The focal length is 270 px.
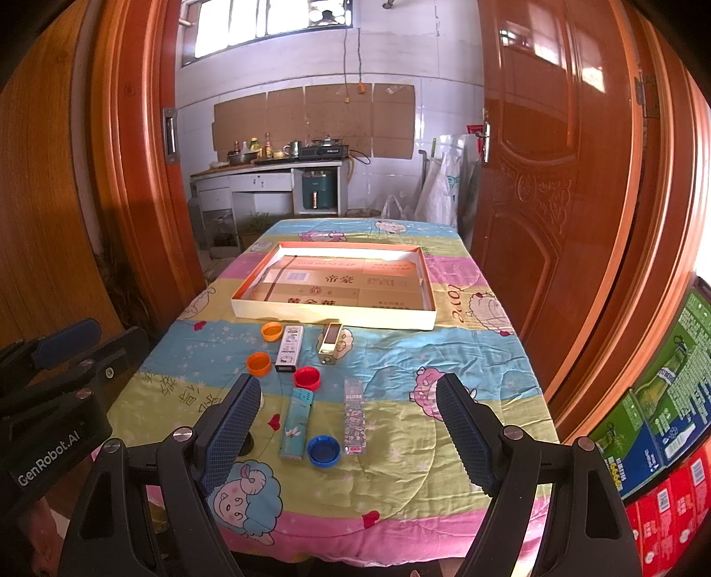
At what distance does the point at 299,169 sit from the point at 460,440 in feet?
6.423

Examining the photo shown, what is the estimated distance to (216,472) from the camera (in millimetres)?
66

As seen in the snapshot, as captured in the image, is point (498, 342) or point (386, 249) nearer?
point (498, 342)

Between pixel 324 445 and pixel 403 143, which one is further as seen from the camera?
pixel 403 143

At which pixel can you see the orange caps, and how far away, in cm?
(259, 363), 31.9 cm

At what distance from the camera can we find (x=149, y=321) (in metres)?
0.345

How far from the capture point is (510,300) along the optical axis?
2.715 ft

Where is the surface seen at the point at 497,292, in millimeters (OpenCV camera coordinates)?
(555, -43, 930)

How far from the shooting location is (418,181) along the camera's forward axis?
207.6 cm

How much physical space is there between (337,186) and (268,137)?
92.7 cm

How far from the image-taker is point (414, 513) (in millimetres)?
175

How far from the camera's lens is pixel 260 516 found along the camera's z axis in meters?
0.170

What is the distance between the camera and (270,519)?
0.554 ft

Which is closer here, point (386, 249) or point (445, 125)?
point (386, 249)

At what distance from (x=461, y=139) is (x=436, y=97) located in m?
0.412

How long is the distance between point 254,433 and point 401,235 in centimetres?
59.0

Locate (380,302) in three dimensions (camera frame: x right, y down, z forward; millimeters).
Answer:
(47, -2, 427)

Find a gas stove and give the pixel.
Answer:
(322,152)

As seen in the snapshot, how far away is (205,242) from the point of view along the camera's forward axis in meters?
2.211
